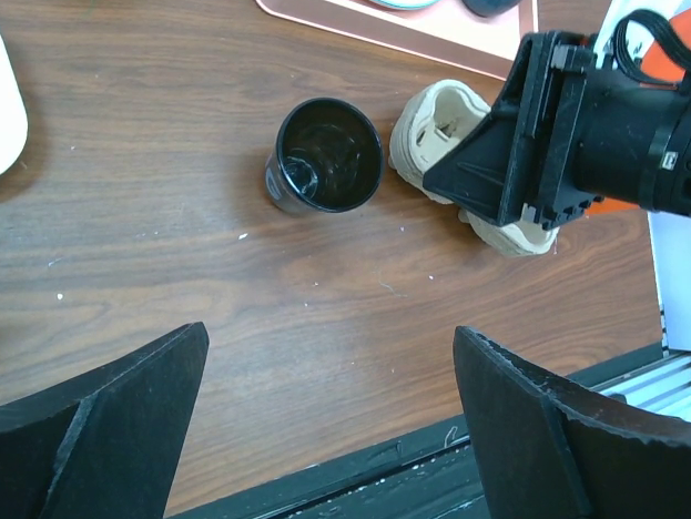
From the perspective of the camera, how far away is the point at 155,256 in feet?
1.204

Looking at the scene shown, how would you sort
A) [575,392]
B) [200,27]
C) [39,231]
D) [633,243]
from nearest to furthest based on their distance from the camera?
[575,392] < [39,231] < [200,27] < [633,243]

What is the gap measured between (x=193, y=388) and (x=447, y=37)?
47.0 centimetres

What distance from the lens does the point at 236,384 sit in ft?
1.278

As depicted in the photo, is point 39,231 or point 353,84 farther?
point 353,84

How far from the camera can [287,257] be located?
41.6 centimetres

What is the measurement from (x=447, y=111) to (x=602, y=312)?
39.4cm

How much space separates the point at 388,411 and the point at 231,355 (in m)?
0.179

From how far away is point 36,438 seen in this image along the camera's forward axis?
0.221 ft

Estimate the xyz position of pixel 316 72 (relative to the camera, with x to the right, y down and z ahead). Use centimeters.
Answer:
(-2.9, -19.1, 44.1)

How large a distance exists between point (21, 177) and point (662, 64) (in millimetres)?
643

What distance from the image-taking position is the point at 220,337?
385mm

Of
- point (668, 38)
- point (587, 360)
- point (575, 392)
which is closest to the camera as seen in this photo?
point (575, 392)

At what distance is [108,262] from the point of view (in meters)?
0.351

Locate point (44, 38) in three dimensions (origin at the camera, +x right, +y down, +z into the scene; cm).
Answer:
(-23.7, -17.5, 34.2)

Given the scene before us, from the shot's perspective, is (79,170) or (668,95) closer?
(668,95)

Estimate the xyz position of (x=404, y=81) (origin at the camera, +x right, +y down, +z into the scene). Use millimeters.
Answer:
(67, -201, 487)

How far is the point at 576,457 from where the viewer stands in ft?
0.229

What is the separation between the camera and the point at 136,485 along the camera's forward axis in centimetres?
10.0

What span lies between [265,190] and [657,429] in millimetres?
379

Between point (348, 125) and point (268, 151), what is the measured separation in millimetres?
95

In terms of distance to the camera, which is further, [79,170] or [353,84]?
[353,84]

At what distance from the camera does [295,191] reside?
31.9cm
